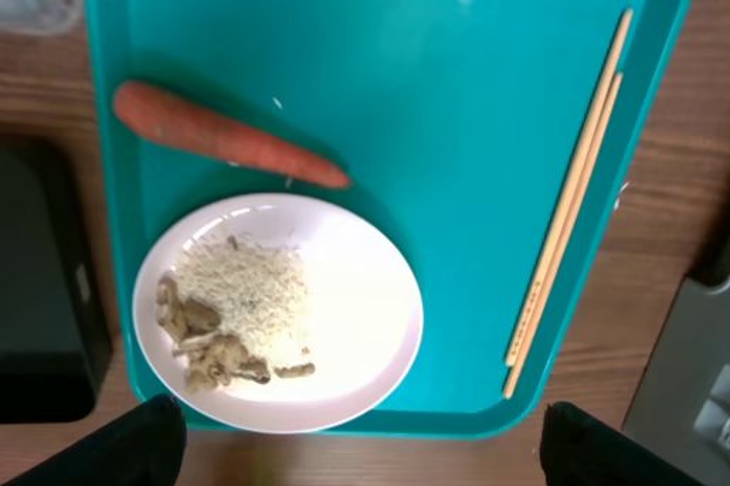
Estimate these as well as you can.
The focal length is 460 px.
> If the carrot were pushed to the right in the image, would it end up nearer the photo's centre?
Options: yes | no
yes
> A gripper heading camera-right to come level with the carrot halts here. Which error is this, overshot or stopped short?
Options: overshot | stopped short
overshot
